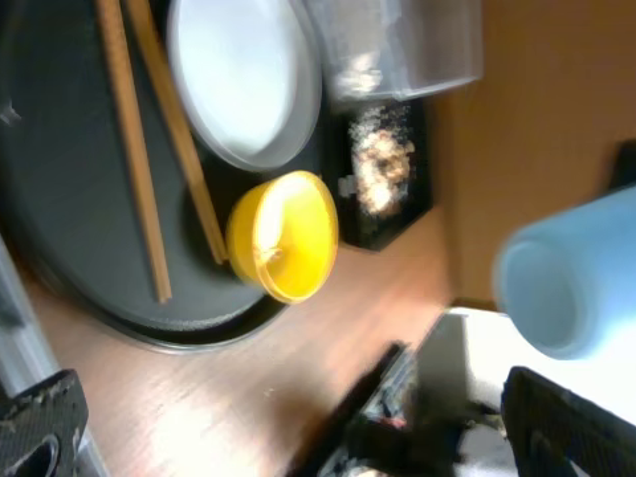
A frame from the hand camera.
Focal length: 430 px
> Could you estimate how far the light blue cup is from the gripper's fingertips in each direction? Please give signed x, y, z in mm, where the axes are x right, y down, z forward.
(106, -24, 49)
